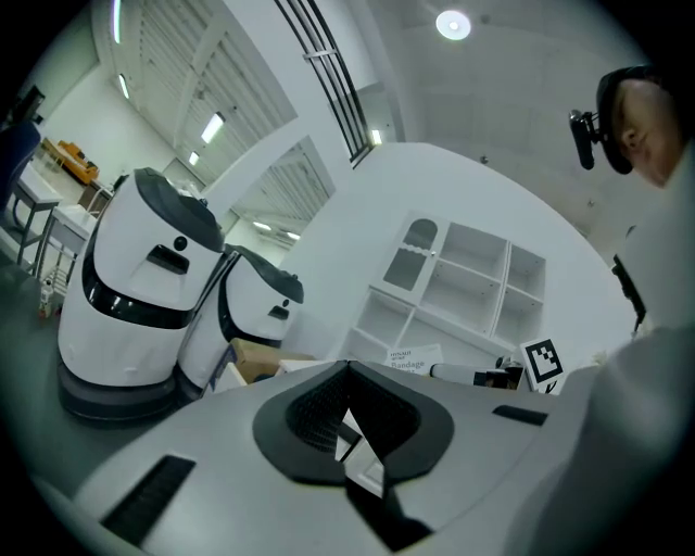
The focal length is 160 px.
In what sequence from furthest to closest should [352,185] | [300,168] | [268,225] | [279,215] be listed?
[268,225] > [279,215] > [300,168] > [352,185]

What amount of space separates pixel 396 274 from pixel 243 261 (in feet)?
2.86

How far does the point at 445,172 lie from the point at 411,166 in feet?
1.39

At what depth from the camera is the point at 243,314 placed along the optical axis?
761 mm

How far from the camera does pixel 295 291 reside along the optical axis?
101.1 cm

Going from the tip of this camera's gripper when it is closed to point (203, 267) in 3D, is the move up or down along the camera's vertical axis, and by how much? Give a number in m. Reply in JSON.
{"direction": "up", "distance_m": 0.103}

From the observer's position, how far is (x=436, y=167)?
1.52 m

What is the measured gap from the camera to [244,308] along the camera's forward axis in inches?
30.26

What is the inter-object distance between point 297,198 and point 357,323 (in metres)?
2.97

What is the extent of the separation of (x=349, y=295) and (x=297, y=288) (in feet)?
1.33

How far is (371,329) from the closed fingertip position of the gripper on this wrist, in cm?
98.7

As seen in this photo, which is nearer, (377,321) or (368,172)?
(377,321)

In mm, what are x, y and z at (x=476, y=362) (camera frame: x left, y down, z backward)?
(-751, 477, -738)

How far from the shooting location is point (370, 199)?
5.344 ft

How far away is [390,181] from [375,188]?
0.626 feet

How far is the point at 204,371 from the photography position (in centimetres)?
62.4

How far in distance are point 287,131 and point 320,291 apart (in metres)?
1.50

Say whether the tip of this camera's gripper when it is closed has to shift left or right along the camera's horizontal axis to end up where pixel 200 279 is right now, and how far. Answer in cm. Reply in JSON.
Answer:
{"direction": "left", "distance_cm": 62.4}

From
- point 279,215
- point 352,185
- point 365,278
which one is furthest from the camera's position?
point 279,215

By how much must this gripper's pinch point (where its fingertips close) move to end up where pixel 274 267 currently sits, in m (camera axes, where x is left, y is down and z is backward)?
(0.420, -0.122, -0.787)

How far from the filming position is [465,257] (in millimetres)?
1016

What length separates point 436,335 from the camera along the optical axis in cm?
90.3

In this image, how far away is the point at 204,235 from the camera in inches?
19.85

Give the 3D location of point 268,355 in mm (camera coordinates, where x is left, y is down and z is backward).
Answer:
(352, 348, -669)

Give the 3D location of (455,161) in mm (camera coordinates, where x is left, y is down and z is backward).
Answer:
(-1307, -1413, -1482)

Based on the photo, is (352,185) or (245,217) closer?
(352,185)

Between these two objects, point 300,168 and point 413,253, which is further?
point 300,168
